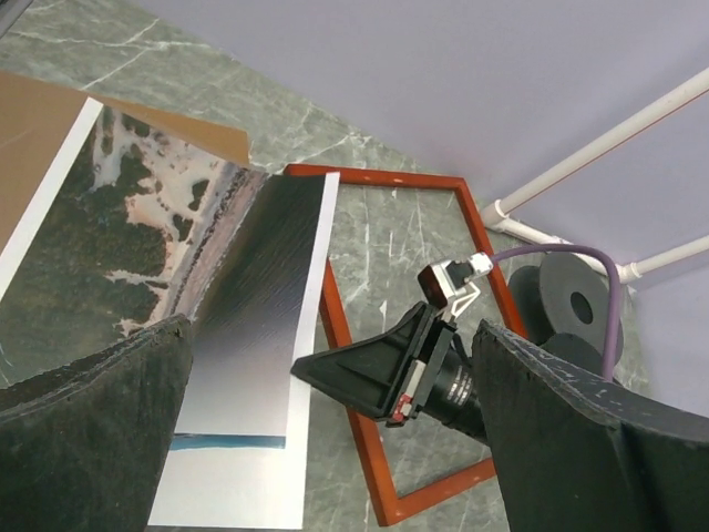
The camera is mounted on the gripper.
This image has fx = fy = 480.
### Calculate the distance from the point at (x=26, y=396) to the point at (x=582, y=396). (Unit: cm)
9.9 cm

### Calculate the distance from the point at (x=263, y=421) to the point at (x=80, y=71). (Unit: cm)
43.9 cm

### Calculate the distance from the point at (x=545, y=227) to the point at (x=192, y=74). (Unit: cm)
64.7 cm

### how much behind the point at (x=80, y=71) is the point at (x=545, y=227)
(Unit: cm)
35.6 cm

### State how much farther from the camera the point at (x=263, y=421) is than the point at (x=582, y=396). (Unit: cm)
28.7 cm

